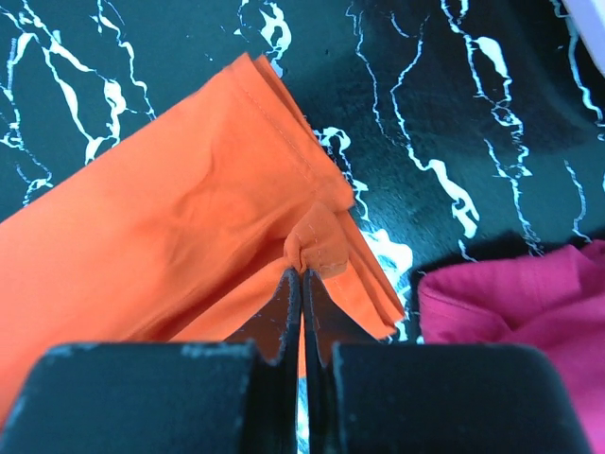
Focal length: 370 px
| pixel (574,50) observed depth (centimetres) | 20.7 |
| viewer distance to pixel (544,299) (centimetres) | 18.7 |
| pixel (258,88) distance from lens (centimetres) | 21.0 |
